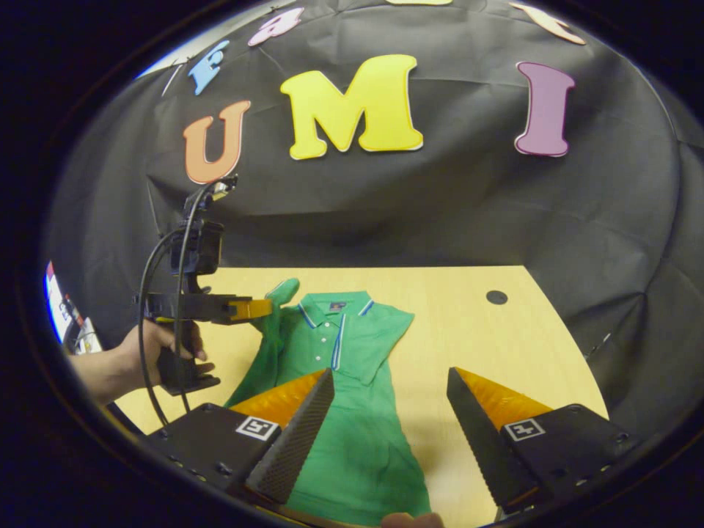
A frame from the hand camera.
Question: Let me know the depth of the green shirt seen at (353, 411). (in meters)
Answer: 0.296

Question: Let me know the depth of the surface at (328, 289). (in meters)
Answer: 0.591

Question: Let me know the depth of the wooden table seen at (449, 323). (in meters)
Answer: 0.436

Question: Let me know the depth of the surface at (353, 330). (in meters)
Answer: 0.444

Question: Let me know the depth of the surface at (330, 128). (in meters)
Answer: 0.484

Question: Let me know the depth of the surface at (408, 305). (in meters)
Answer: 0.502

